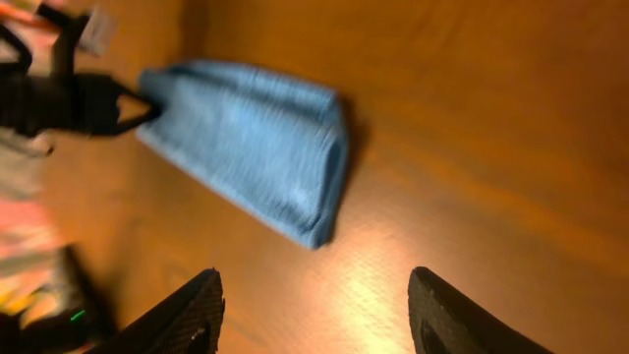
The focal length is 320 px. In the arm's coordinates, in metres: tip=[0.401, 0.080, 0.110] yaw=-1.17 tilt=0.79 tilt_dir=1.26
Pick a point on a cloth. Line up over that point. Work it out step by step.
Cloth: at (248, 131)
Where the gripper would land: (434, 244)
Offset right in the image ≈ -0.159 m
Offset up in the image ≈ 0.085 m
Image right, in the arm's axes = (cos(yaw), sin(yaw)) = (cos(-1.17), sin(-1.17)) = (0.390, -0.921)
Image up, in the arm's axes = (-sin(yaw), cos(yaw)) = (0.921, 0.390)
Move = offset right × image right + offset up × image up = -0.159 × (0.390, -0.921) + 0.085 × (0.921, 0.390) = (0.016, 0.180) m
Goal = tip + move = (0.401, 0.080) + (0.016, 0.180) = (0.417, 0.260) m
Length of the move = √(0.016² + 0.180²) = 0.181 m
Lined up before moving (within 0.02 m)? 0.181 ≥ 0.02, so no
